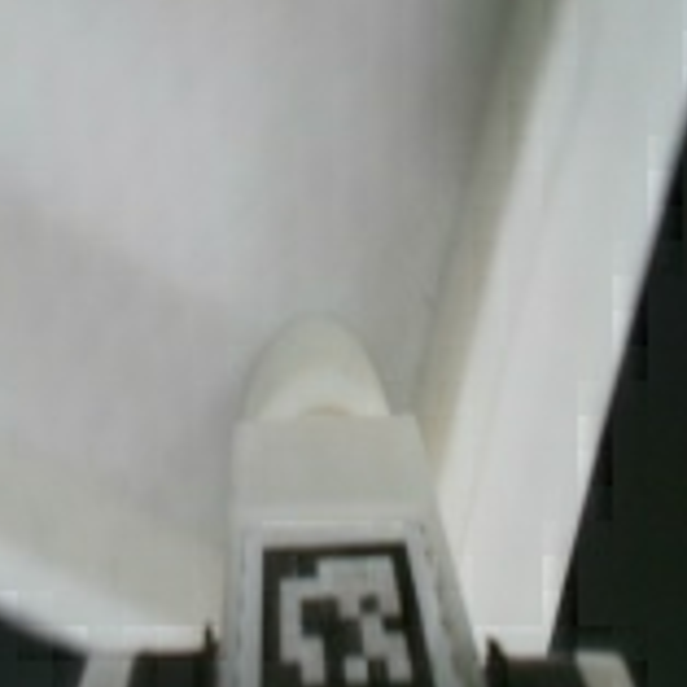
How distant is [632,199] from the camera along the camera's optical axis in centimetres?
12.9

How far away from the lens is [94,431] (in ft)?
0.484

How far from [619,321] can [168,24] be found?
0.093 meters

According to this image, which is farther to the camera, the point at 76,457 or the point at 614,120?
the point at 76,457

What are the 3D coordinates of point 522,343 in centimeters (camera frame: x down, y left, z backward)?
(0.0, -3.3, -13.1)

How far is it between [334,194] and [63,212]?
0.057 meters

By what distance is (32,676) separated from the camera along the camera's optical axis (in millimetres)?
155

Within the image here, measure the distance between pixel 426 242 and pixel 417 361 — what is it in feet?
0.049

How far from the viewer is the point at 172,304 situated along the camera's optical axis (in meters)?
0.146

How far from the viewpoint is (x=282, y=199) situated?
14.7cm

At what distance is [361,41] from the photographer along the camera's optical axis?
144mm

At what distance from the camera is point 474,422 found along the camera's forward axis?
0.132 meters

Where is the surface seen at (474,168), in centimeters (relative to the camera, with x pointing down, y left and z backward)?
(-2.1, -2.8, -14.7)

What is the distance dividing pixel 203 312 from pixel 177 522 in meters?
0.028

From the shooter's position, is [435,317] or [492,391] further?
[435,317]

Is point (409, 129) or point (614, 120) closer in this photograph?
point (614, 120)

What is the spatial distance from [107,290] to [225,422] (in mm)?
30

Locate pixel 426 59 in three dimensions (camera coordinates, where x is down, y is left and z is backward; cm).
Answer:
(-3.4, -1.7, -14.7)

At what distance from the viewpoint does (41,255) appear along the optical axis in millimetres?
141

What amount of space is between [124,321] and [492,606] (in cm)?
8.2

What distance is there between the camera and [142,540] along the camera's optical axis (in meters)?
0.145
